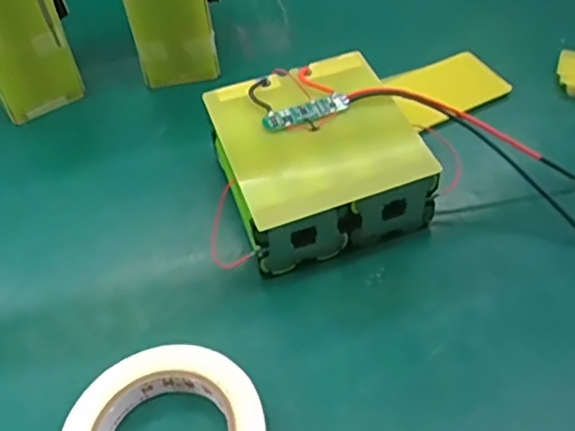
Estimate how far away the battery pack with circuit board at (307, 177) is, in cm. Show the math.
Edge pixels: (243, 226), (440, 163)
Physical size: about 16.0 cm
Size in pixels = sqrt((440 - 243)^2 + (226 - 163)^2) = 207 px
Focal length: about 640 px
Distance from the camera = focal length * physical size / size in pixels = 640 * 16.0 / 207 = 49.5 cm
